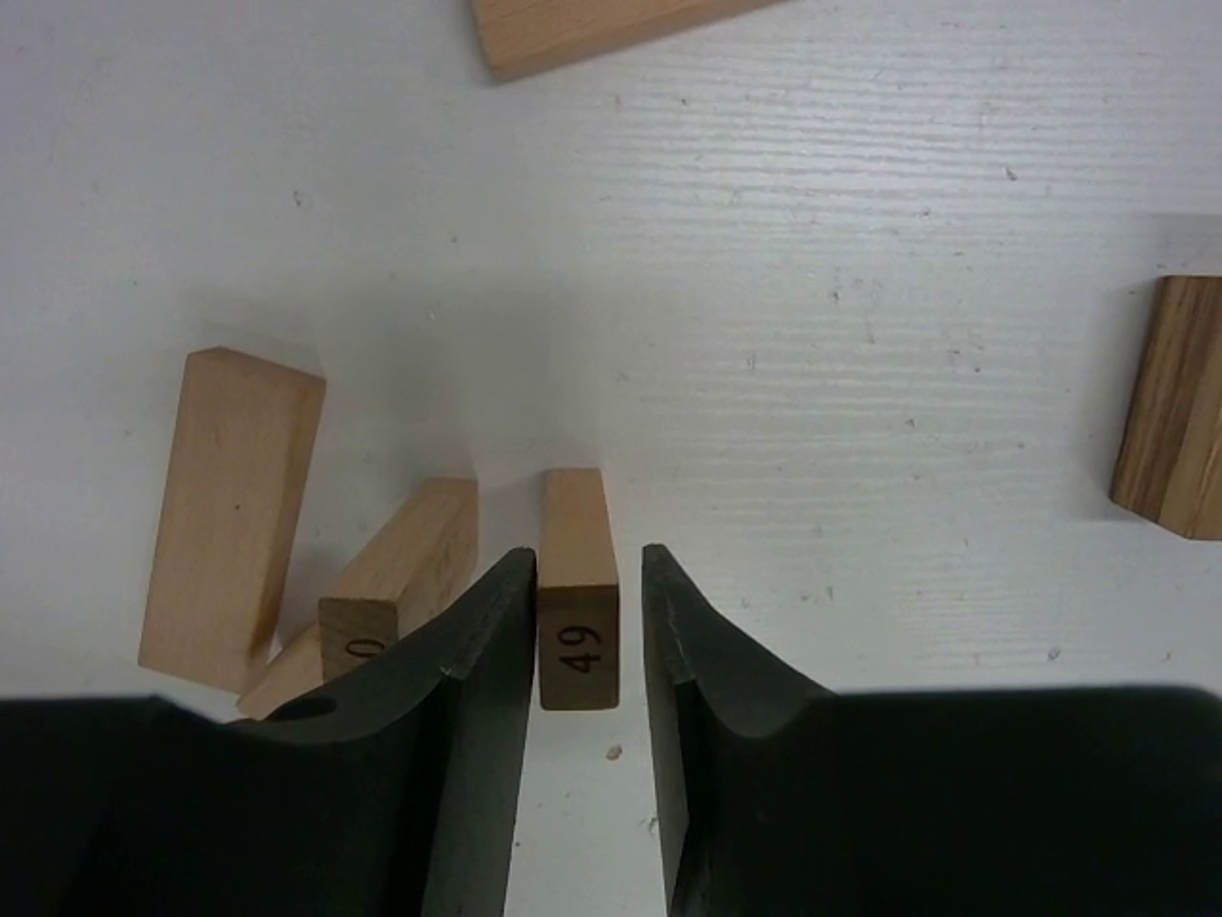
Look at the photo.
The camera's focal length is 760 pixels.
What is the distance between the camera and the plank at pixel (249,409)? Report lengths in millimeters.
183 mm
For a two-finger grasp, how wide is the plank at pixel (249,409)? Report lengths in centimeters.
3.2 cm
